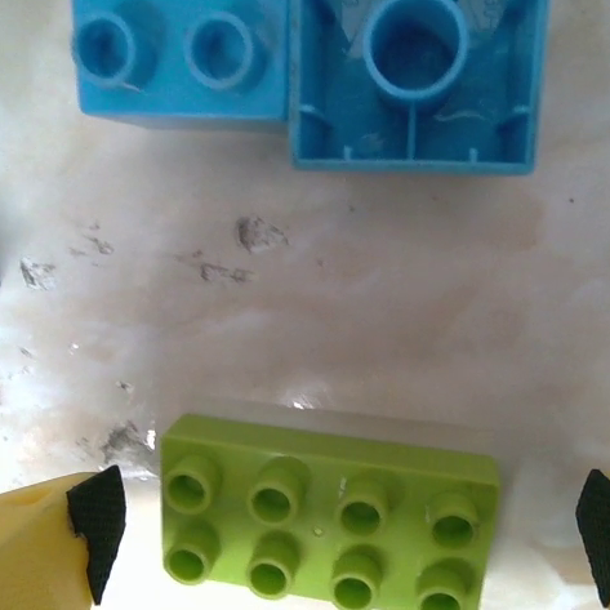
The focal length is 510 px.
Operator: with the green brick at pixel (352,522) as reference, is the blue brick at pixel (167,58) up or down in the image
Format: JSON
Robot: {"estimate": "up"}
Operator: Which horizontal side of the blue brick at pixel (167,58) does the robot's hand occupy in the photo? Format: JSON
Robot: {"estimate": "right"}
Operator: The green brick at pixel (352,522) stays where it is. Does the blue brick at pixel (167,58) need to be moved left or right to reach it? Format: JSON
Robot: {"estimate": "right"}
